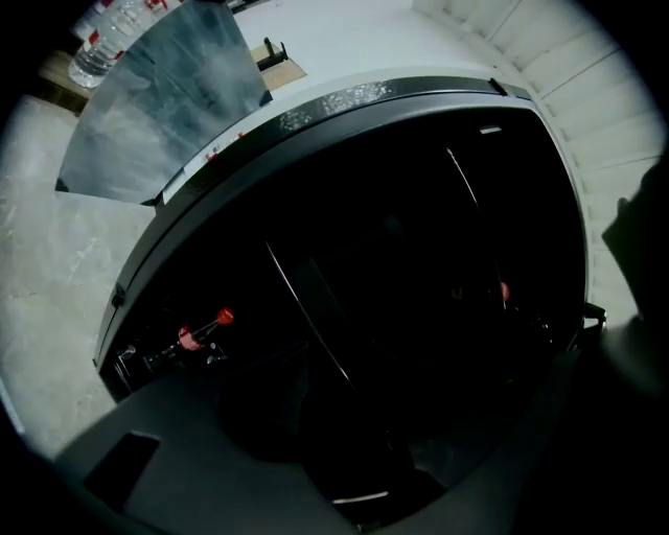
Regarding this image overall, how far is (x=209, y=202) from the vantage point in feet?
0.215

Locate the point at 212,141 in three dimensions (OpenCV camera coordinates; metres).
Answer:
(-0.551, -0.553, 0.480)

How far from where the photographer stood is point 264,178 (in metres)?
0.066

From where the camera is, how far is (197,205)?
65 mm

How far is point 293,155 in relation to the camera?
65 mm

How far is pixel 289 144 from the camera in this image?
0.063 m

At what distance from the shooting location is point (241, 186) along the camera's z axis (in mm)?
65

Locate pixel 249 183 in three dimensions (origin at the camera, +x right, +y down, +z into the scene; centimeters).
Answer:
(-4.2, -4.0, 6.5)

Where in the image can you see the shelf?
[308, 312]

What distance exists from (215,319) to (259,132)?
11.89 inches

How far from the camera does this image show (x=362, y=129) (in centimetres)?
6.3

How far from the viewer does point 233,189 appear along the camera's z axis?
0.065 meters
